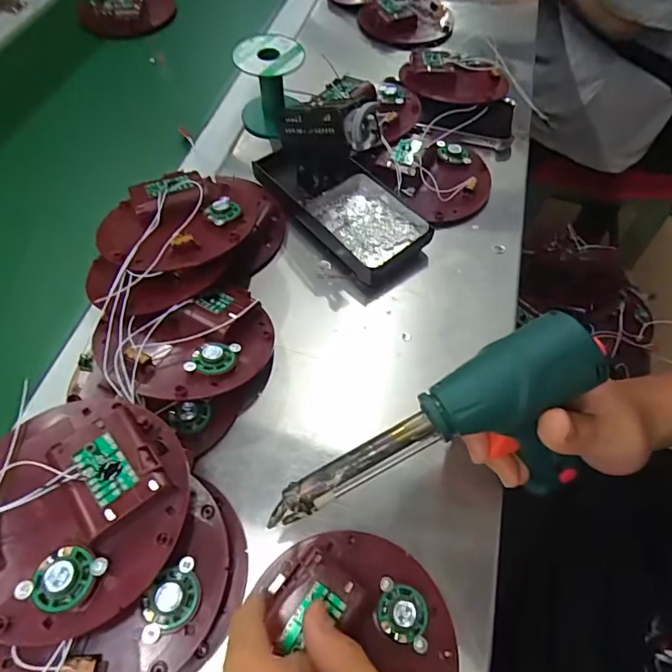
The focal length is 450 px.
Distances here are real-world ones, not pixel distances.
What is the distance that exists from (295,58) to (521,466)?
1.345ft

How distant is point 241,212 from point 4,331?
53.0 cm

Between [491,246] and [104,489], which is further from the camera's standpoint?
[491,246]

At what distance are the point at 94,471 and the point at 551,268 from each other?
0.700m

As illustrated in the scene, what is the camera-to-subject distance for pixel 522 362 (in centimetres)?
21.6

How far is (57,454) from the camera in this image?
0.793 feet

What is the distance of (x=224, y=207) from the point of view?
1.161 feet

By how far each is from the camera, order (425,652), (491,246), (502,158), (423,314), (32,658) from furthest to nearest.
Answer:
1. (502,158)
2. (491,246)
3. (423,314)
4. (425,652)
5. (32,658)

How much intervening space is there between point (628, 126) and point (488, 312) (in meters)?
0.654

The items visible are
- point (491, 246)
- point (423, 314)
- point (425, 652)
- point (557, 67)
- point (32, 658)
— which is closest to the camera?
point (32, 658)

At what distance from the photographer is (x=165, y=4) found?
59.8 cm

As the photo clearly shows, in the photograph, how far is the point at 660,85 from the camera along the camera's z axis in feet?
2.385

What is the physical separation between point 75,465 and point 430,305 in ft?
0.889

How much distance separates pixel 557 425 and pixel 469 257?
218 millimetres

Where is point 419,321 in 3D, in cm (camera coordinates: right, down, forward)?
(6.8, -1.1, 36.5)

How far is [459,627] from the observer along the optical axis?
504mm

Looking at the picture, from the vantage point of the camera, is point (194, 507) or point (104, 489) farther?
point (194, 507)

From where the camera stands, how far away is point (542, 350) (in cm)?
21.7

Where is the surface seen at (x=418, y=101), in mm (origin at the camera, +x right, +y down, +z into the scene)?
(86, -245, 470)

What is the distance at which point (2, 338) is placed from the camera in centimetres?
67.1

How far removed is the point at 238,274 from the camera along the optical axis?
0.394m

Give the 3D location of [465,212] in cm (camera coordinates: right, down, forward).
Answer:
(12.1, -11.5, 42.0)

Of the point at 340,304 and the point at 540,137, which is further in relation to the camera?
the point at 540,137
